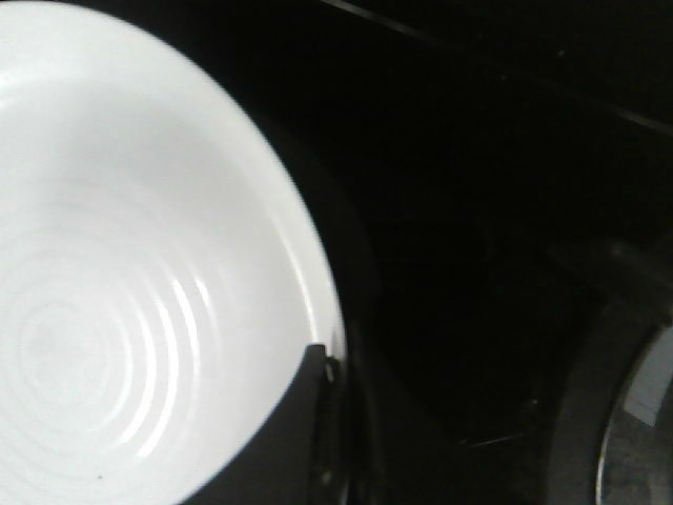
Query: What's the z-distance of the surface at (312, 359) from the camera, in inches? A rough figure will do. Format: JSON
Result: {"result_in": 4}
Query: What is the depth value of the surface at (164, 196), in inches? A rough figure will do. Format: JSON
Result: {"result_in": 5}
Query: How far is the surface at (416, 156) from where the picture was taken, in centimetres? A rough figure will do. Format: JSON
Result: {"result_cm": 15}
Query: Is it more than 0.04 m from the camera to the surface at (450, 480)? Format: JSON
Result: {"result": true}
